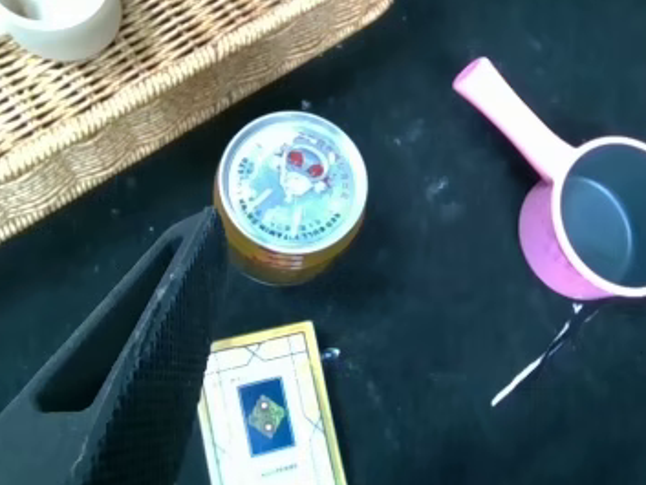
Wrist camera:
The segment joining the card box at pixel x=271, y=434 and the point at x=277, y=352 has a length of 3.9 centimeters.
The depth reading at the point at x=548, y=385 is 32.5 centimeters.
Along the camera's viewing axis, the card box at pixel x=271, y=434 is 29.2 centimeters out.
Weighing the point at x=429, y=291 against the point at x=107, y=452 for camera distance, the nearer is the point at x=107, y=452.
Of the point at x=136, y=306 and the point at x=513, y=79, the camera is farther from the point at x=513, y=79.
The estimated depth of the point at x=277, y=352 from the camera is 29.9 centimeters.
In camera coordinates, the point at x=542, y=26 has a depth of 36.8 centimeters.
